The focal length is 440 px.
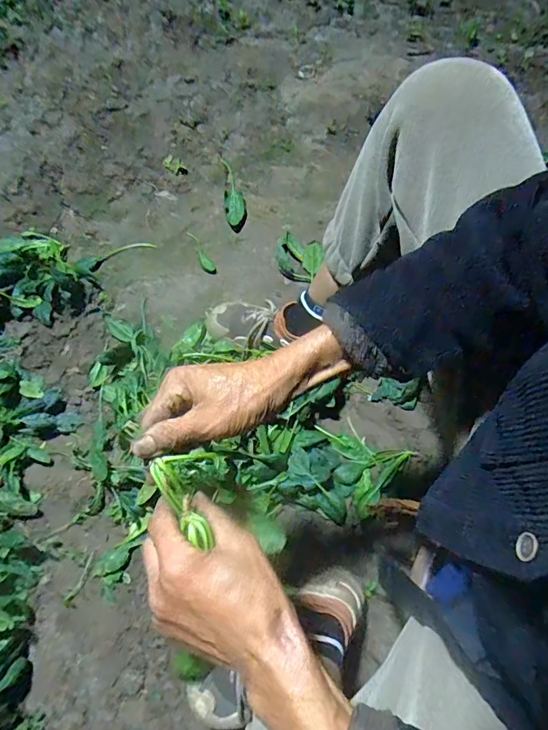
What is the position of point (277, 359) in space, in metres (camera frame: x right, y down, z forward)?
(0.003, -0.004, 0.338)

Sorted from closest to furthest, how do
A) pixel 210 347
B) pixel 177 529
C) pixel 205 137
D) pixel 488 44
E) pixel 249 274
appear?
pixel 177 529 < pixel 210 347 < pixel 249 274 < pixel 205 137 < pixel 488 44

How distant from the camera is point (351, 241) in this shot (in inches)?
21.13

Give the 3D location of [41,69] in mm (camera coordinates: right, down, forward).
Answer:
(-619, -788, 1169)

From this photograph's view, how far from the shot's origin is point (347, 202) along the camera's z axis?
1.703ft

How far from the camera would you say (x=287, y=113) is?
3.434ft

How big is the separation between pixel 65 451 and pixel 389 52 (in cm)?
123.2

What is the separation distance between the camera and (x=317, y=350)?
0.34m

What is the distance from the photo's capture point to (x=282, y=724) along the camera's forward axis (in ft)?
0.83

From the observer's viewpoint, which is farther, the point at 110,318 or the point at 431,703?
the point at 110,318

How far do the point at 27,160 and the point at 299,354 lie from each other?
101.4cm

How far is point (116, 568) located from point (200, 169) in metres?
0.82

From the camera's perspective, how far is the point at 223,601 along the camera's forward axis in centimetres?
26.8

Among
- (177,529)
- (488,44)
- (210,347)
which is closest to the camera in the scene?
(177,529)

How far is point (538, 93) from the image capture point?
1114 millimetres

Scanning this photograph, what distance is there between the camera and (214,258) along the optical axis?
0.91m

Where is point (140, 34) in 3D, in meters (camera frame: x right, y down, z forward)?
(-0.368, -0.915, 1.214)

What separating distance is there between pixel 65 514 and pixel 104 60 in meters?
1.16

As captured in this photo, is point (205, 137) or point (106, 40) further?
point (106, 40)

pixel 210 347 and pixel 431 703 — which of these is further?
pixel 210 347

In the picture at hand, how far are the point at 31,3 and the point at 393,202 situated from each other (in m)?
1.49

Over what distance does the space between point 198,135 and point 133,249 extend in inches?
13.22

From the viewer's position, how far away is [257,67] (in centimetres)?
115.3
